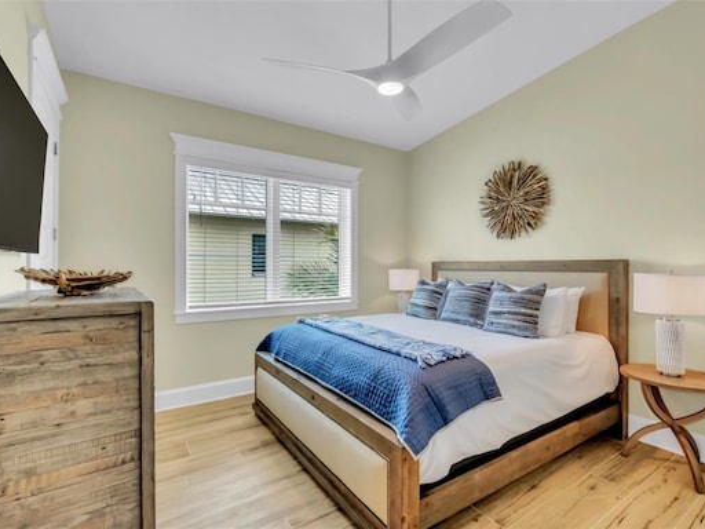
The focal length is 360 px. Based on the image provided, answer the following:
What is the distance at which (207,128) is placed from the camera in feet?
11.6

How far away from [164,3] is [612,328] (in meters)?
3.80

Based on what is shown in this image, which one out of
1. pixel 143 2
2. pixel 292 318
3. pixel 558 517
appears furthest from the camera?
pixel 292 318

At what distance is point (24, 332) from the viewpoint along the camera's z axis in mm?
1079

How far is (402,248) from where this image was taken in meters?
4.86

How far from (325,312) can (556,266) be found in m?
2.44

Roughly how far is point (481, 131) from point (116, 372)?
3.80m

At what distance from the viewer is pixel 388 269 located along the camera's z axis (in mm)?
4752

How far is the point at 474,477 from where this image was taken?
5.77 ft

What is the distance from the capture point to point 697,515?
1.75 meters

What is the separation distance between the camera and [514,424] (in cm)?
194

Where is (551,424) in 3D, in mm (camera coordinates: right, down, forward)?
(1270, 1021, 2241)

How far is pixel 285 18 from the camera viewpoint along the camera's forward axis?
2.37 meters

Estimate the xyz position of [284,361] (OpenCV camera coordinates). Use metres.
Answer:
(-0.50, 0.72, 2.71)

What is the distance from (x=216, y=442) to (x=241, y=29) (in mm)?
2892

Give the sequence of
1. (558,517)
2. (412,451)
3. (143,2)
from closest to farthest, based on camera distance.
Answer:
(412,451)
(558,517)
(143,2)

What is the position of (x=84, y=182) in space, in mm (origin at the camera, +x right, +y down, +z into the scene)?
(-2172, -667, 3037)

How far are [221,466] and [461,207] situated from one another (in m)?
3.31

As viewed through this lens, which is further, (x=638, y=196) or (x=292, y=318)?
(x=292, y=318)

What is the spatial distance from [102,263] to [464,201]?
3.53 m

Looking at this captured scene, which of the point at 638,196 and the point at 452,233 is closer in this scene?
the point at 638,196

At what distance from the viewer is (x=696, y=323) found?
7.43 feet

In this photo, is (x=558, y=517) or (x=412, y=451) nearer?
(x=412, y=451)
